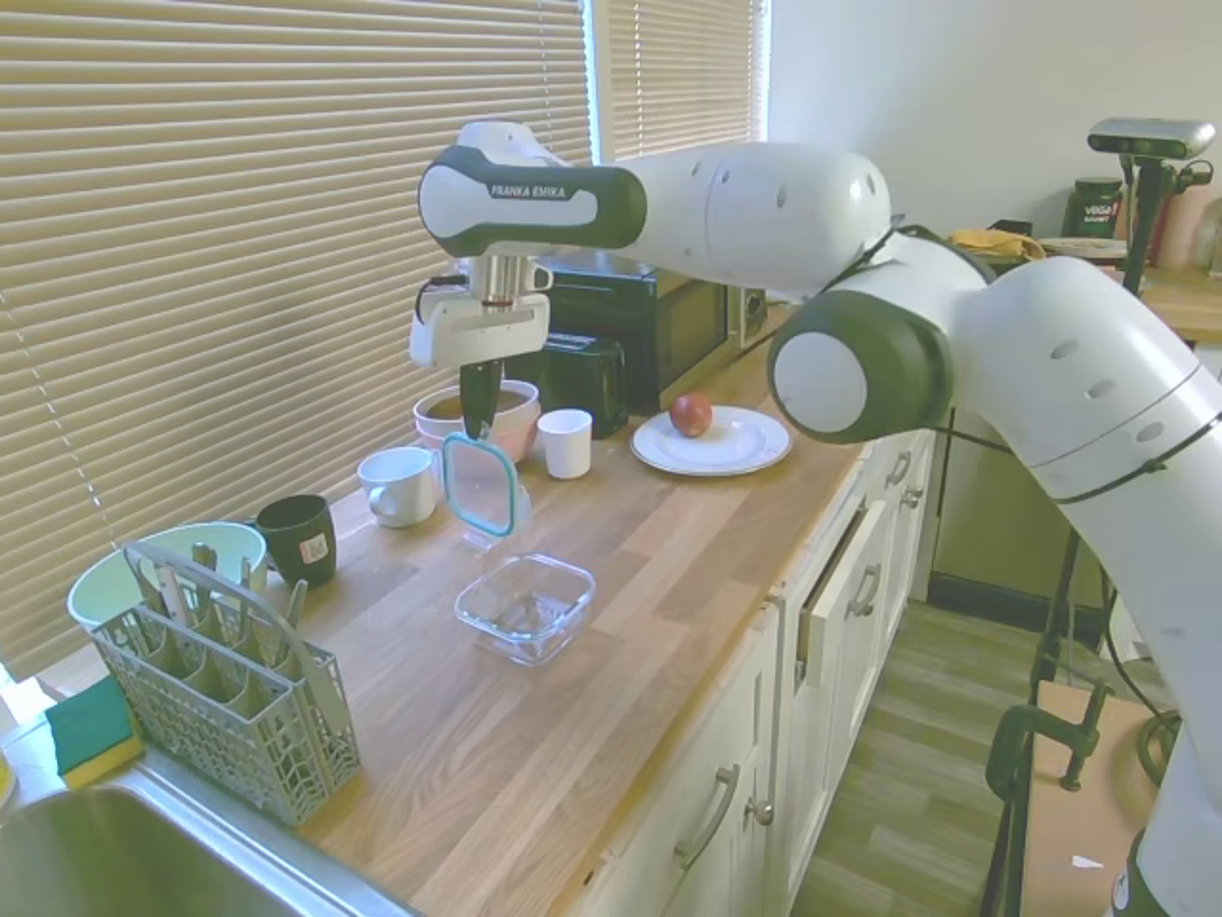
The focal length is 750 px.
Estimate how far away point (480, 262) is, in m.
0.804
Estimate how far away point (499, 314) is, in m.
0.865
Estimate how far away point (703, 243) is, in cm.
57.1
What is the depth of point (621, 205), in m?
0.575
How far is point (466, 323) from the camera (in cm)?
82.6
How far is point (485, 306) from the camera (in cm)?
83.4
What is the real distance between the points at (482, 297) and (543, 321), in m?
0.115
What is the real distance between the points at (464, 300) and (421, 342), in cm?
6.6
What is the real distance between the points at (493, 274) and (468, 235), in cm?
13.9
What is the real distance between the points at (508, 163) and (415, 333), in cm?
20.9
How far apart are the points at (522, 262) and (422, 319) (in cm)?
12.8
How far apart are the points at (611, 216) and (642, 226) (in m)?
0.025
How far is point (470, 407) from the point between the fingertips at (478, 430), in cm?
3.4
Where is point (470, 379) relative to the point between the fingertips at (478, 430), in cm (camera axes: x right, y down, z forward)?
-0.1, -5.9, -4.2
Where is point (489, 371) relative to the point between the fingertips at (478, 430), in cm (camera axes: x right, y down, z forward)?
1.9, -6.9, -3.2
